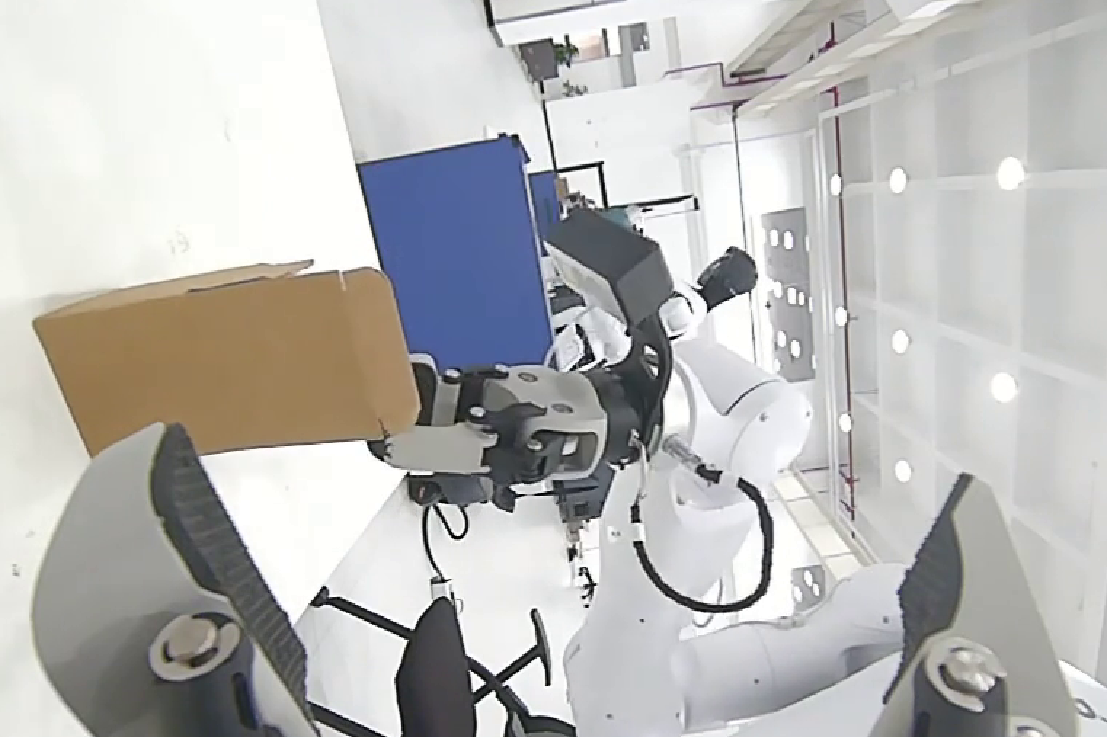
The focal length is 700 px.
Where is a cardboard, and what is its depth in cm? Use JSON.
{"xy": [258, 355], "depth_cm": 32.6}
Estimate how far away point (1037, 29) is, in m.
5.04
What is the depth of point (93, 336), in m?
0.33
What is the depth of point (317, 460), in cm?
60.7
